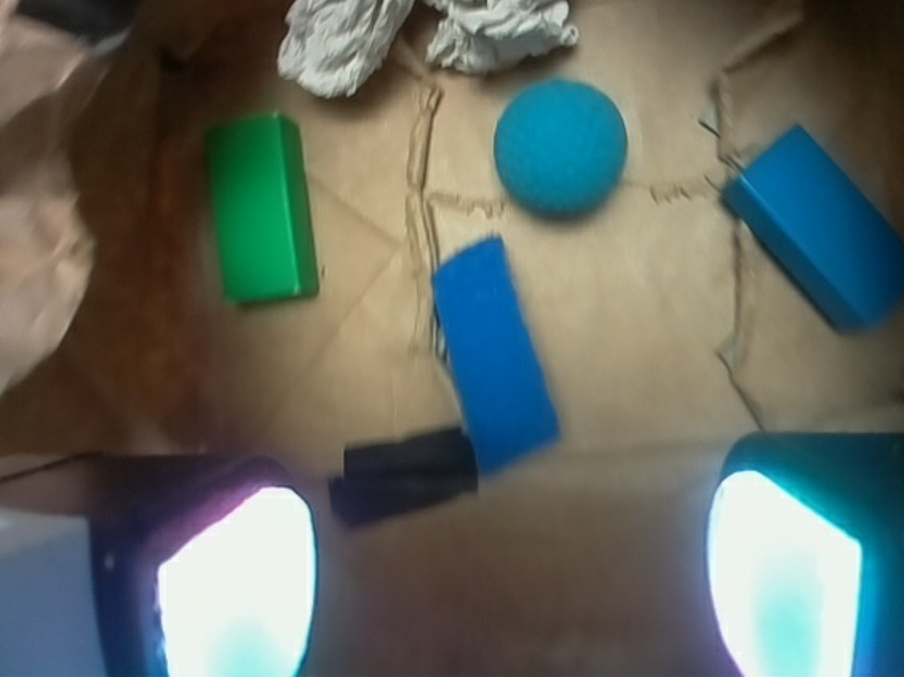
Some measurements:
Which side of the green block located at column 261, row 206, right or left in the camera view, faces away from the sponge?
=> left
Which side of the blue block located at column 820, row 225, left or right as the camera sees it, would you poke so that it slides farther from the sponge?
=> left
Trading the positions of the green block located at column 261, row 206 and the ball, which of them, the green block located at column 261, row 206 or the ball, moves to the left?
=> the ball
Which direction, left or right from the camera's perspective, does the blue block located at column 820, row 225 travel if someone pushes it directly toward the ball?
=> left
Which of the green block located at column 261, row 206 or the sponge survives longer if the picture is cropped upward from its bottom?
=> the green block
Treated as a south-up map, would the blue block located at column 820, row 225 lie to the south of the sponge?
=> yes
